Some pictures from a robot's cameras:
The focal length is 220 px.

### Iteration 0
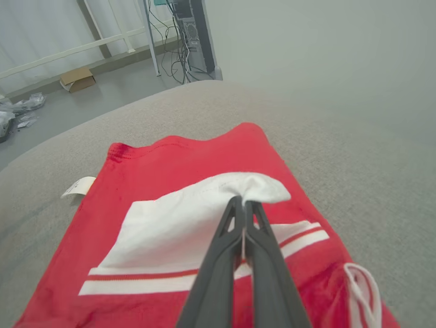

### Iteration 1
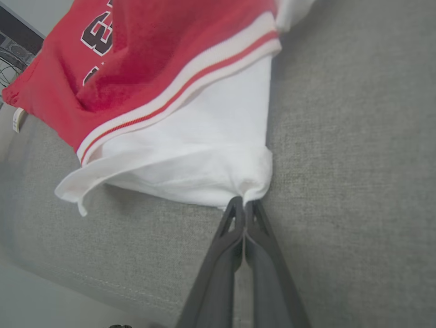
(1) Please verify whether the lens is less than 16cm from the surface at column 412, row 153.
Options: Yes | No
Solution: Yes
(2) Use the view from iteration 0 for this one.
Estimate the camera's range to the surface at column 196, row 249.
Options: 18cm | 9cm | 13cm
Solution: 13cm
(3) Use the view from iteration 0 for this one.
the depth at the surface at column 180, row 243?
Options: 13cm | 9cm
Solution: 13cm
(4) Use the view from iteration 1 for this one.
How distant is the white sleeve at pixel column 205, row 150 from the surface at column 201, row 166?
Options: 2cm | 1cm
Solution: 1cm
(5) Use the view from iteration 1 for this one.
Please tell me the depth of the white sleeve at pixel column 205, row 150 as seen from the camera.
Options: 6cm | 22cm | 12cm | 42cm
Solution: 12cm
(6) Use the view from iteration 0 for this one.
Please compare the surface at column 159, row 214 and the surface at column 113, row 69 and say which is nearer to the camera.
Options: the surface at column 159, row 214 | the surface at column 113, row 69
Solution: the surface at column 159, row 214
